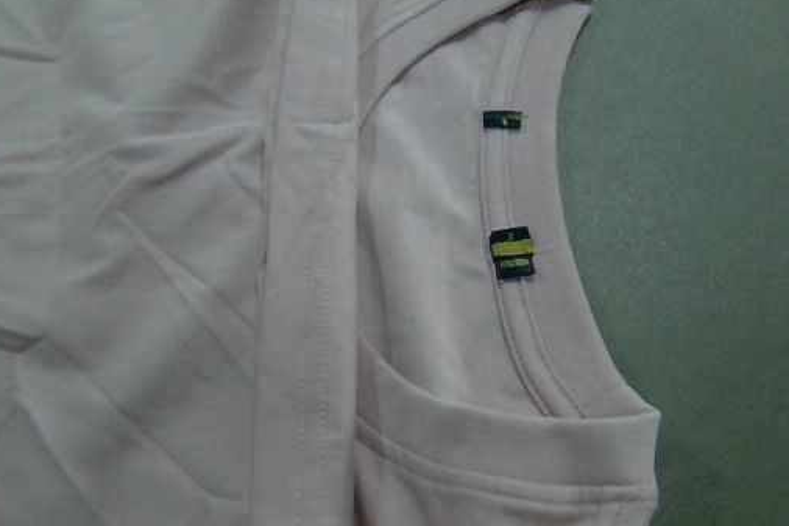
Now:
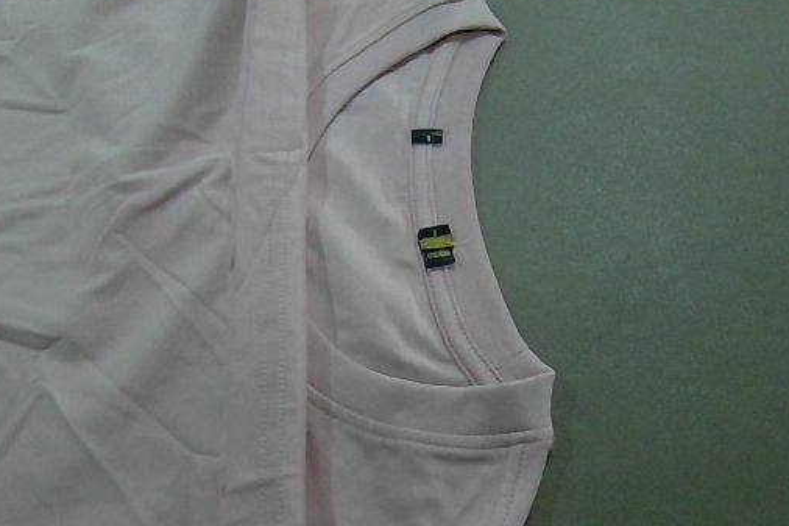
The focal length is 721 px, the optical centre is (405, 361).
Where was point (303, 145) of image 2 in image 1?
[353, 118]
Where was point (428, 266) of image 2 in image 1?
[500, 276]
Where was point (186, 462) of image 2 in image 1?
[199, 507]
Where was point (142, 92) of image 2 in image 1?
[153, 43]
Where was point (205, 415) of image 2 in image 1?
[224, 447]
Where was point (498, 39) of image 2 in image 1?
[586, 9]
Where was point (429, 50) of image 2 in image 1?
[503, 17]
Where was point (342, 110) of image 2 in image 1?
[397, 81]
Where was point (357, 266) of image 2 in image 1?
[418, 270]
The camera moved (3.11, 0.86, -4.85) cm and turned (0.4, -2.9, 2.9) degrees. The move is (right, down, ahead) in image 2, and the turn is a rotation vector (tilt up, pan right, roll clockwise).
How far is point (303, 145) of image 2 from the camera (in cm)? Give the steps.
Same point in image 1: (353, 118)
Lens distortion: small
Without the rotation = (353, 118) rotated by (-0.4, 2.9, -2.9) degrees = (378, 126)
Parallax in x = 378 - 303 = 75 px
Pixels from centre = 378 - 405 = -27 px
Depth = (focal length * move right - pixels from centre * move ahead) / parallax = (721 * 3.11 - (-27) * (-4.85)) / 75 = (2242.31 - 130.95) / 75 = 2111.36 / 75 = 28.2 cm
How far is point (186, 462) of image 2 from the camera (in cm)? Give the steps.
Same point in image 1: (199, 507)
Lens distortion: small
Without the rotation = (199, 507) rotated by (-0.4, 2.9, -2.9) degrees = (245, 520)
Parallax in x = 245 - 186 = 59 px
Pixels from centre = 245 - 405 = -160 px
Depth = (focal length * move right - pixels from centre * move ahead) / parallax = (721 * 3.11 - (-160) * (-4.85)) / 59 = (2242.31 - 776) / 59 = 1466.31 / 59 = 24.9 cm
